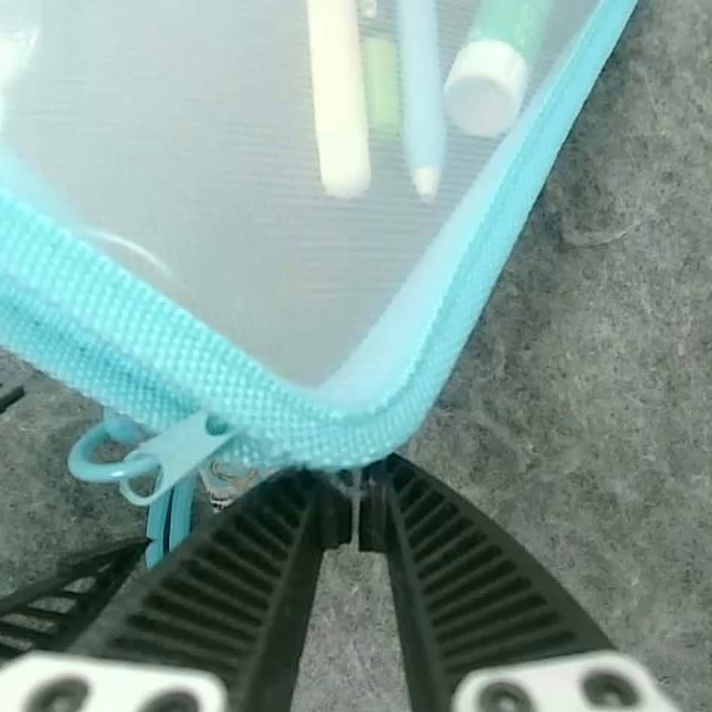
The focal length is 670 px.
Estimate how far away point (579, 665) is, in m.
0.077
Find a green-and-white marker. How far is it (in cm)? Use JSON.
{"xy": [491, 67], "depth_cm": 19.3}
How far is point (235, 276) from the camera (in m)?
0.181
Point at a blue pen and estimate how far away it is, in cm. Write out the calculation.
Pixel: (417, 89)
Endpoints: (402, 100), (442, 98)
Apparent size = sqrt((442 - 402)^2 + (100 - 98)^2) = 40 px
Actual size ≈ 1.1 cm
Distance from the camera = focal length * actual size / apparent size = 670 * 1.1 / 40 = 18.4 cm
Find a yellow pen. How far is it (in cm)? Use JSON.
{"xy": [338, 104], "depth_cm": 19.1}
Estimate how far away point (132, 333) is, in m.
0.092
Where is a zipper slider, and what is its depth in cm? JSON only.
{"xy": [174, 450], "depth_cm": 10.0}
